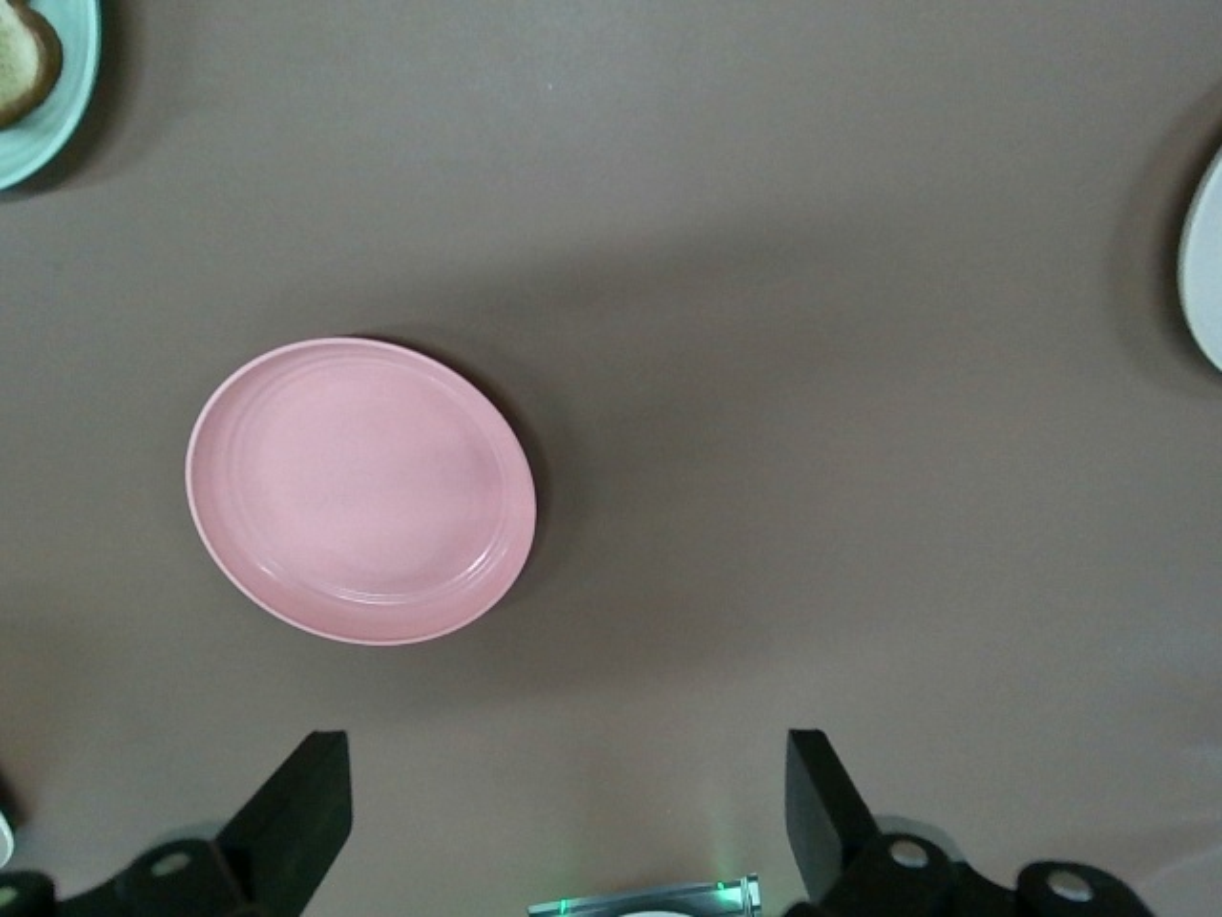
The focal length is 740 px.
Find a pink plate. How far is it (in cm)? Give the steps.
Location: (363, 488)
Endpoints: (188, 491), (533, 491)
Size in pixels = 533 - 188 = 345 px
Real size ~ 19.7 cm
Distance from the camera = focal length * real size / size in pixels = 740 * 19.7 / 345 = 42.3 cm
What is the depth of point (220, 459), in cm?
42.6
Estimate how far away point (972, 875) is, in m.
0.10
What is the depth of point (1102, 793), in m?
0.59
